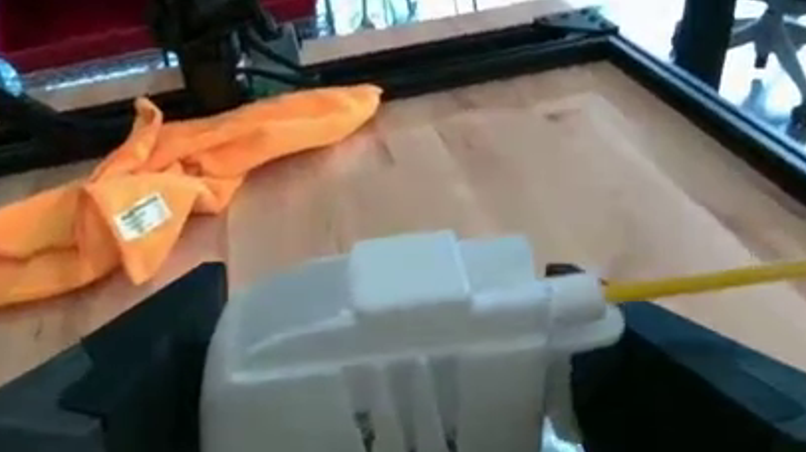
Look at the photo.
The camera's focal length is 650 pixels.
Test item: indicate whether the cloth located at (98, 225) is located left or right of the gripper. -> Left.
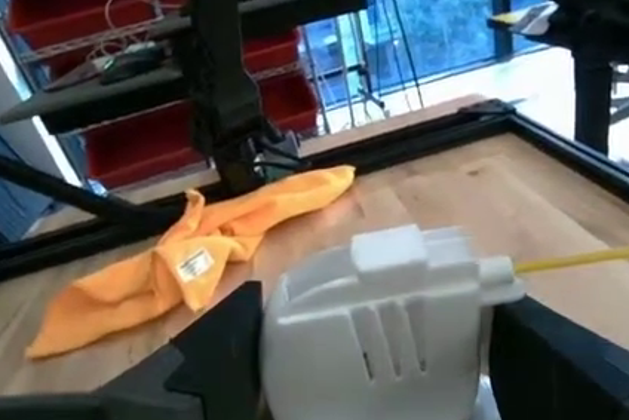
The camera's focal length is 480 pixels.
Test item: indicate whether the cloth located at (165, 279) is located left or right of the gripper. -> Left.
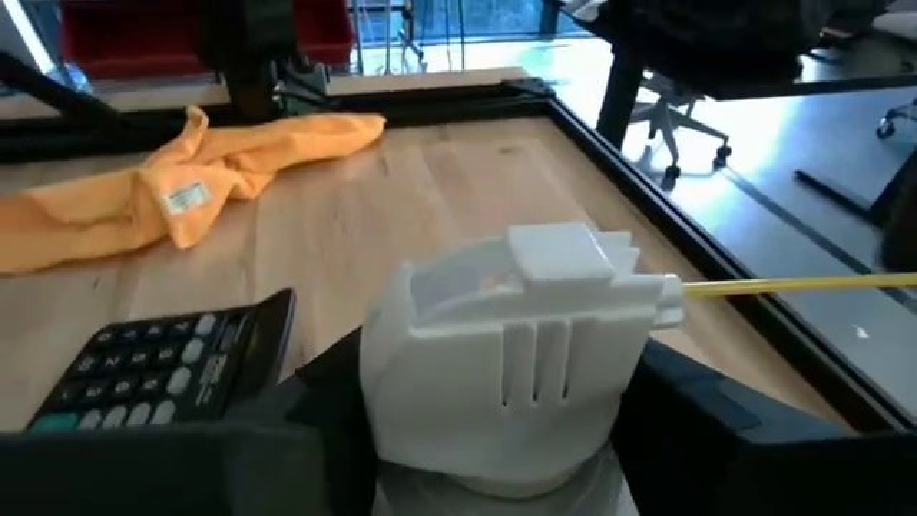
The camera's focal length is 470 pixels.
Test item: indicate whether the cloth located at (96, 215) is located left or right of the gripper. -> Left.
